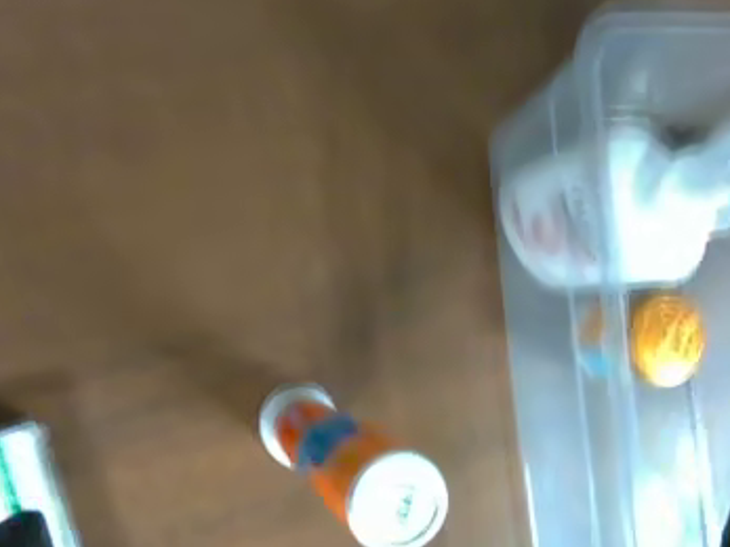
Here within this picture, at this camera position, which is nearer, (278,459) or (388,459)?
(388,459)

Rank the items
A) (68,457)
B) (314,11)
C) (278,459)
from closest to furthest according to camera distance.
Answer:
1. (68,457)
2. (278,459)
3. (314,11)

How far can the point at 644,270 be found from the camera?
25.9cm

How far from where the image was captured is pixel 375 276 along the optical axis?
324mm

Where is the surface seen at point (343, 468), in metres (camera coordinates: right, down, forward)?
(-0.006, 0.054, 0.186)

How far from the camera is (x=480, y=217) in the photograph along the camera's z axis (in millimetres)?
342

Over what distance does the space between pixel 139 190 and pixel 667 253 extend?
0.217 metres

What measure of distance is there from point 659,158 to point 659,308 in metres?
0.086

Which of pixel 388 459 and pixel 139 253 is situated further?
pixel 139 253

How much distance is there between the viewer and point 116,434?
0.944 ft

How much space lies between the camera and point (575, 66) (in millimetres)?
252

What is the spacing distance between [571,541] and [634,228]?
17.8 centimetres

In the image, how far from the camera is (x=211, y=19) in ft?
1.028

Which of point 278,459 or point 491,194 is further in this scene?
point 491,194

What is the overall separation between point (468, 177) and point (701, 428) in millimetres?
192

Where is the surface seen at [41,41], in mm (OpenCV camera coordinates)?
(-135, -97, 294)

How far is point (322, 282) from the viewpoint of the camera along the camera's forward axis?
0.317 meters

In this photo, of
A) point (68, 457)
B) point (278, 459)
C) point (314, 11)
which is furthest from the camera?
point (314, 11)

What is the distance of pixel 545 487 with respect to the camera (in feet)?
1.113

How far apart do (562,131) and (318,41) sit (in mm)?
126

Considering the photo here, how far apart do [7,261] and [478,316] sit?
210 millimetres

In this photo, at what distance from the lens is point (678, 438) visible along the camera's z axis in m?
0.363

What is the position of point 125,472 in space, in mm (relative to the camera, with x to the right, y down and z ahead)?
(-101, 84, 287)
